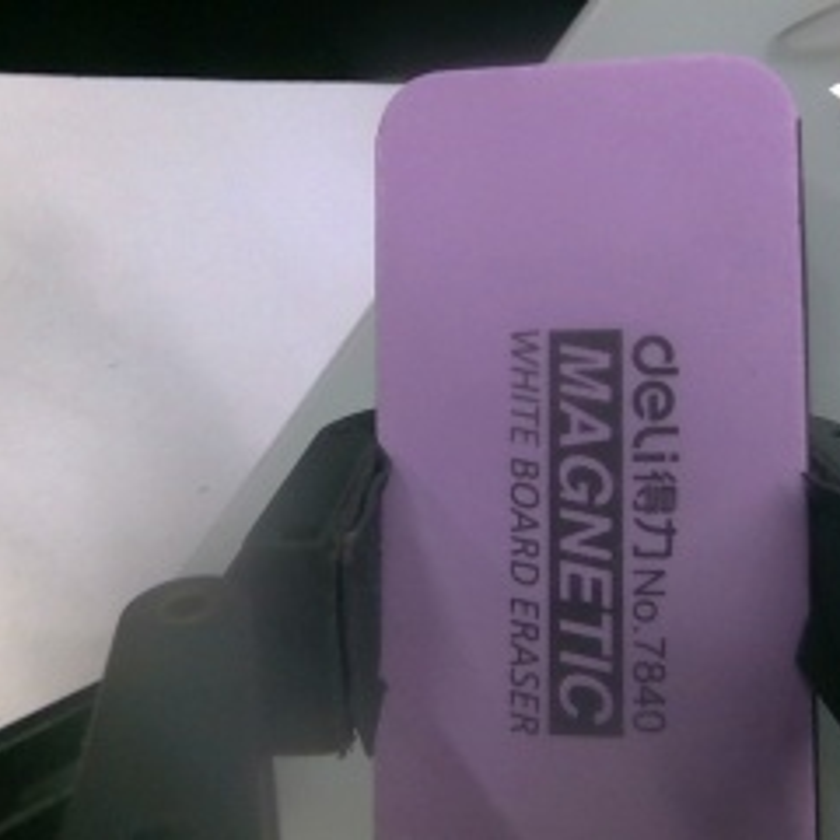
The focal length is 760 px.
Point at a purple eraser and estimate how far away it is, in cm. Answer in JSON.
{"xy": [600, 708], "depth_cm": 8.7}
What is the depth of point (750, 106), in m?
0.086
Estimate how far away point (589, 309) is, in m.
0.089
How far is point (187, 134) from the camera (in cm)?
36.5
